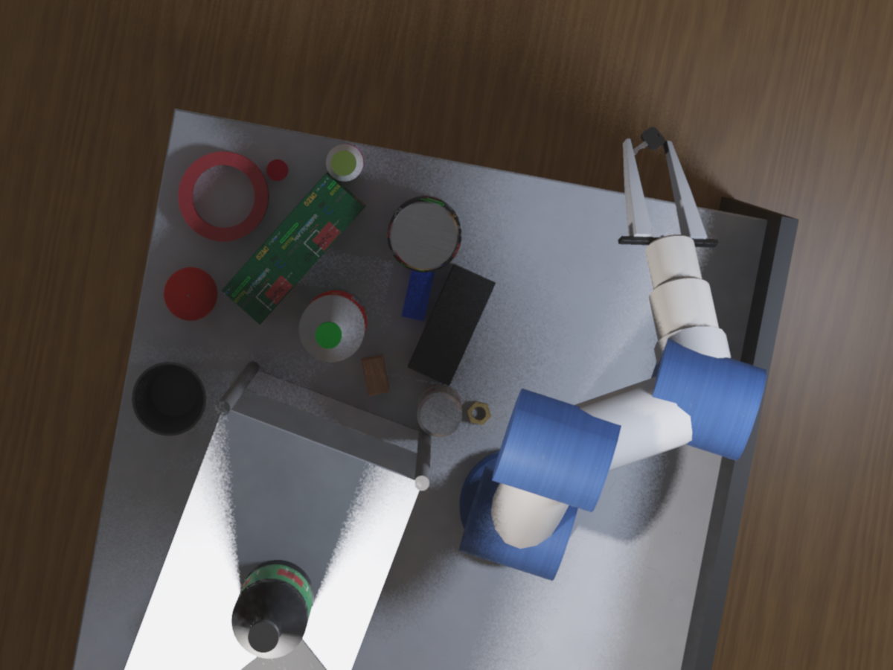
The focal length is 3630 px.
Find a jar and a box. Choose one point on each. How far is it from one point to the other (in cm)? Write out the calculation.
Jar: at (424, 234), depth ~ 423.6 cm
Box: at (451, 324), depth ~ 434.1 cm
Gap across the image ~ 11.0 cm
Depth gap = 434.1 - 423.6 = 10.5 cm
Straight-line distance = sqrt(gap across the image**2 + depth gap**2) = sqrt(11.0**2 + 10.5**2) = 15.2 cm
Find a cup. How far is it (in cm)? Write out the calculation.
Pixel: (169, 398)
Opposite edges: (142, 372), (194, 424)
Span in the image = sqrt((194 - 142)**2 + (424 - 372)**2) = 74 px
True span ~ 8.7 cm
Depth = focal length * true span / span in the image = 3630 * 8.7 / 74 = 426.8 cm
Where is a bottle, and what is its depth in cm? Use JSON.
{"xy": [344, 162], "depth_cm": 424.7}
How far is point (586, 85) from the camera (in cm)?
511.9
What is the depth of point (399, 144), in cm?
512.5
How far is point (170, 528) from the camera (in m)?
4.398
